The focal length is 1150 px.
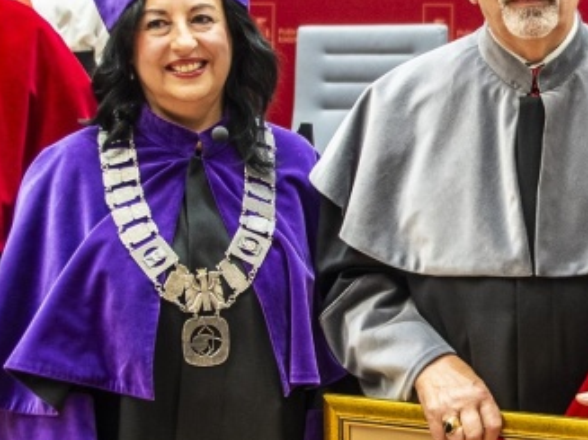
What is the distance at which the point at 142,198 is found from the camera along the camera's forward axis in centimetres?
165

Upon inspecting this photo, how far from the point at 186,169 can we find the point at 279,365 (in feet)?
1.02

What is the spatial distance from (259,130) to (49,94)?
39cm

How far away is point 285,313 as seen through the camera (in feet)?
5.32

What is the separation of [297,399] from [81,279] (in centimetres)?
34

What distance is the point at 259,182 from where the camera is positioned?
169 cm

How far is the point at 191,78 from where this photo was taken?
5.37 ft

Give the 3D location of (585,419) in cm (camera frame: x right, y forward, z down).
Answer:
(35, 137, 24)

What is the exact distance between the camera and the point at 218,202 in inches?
65.5

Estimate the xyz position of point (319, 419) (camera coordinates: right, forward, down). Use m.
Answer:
(0.04, 1.64, 0.28)

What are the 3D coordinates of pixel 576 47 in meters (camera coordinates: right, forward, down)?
(0.39, 1.58, -0.24)

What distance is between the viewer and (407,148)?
5.31 ft

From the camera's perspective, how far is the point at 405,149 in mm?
1617

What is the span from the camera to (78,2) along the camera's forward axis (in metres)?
5.27

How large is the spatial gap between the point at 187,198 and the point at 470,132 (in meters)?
0.41

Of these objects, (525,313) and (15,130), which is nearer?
(525,313)

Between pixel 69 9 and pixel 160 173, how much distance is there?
377 centimetres

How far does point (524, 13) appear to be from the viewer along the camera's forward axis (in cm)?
151

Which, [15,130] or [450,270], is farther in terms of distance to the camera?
[15,130]

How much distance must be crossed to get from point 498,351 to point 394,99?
397 mm
